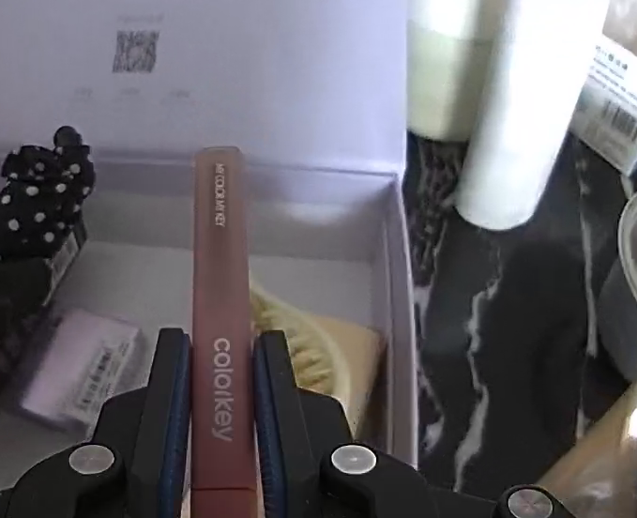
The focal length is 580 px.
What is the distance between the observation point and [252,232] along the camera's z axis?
25.0 cm

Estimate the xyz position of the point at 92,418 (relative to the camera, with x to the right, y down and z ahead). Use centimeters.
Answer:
(-8.0, 6.0, 19.3)

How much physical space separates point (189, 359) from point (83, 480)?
1.64 inches

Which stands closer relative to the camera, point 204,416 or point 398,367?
point 204,416

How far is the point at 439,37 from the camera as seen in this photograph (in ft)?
0.848

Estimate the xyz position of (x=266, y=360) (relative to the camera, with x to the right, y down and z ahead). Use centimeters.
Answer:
(-0.9, 1.9, 10.8)

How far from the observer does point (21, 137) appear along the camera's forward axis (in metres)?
0.218

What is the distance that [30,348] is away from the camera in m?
0.207

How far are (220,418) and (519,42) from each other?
18.2 cm

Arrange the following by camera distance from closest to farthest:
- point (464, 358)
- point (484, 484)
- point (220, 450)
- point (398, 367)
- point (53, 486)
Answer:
point (53, 486), point (220, 450), point (398, 367), point (484, 484), point (464, 358)

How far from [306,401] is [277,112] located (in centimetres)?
14.6

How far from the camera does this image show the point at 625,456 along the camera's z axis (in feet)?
0.344

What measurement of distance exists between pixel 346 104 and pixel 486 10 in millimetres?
88

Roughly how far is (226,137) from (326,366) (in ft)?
0.327

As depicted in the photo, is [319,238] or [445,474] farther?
[319,238]

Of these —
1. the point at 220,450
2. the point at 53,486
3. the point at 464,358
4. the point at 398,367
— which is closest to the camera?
the point at 53,486

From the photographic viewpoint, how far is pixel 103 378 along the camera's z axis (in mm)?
204

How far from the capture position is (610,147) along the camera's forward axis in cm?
31.5

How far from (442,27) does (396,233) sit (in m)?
0.109

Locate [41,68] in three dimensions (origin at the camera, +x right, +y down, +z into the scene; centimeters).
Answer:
(-11.8, -8.1, 21.9)

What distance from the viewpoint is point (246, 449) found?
0.106 m

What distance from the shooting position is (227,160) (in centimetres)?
14.9

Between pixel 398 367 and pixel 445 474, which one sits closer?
pixel 398 367
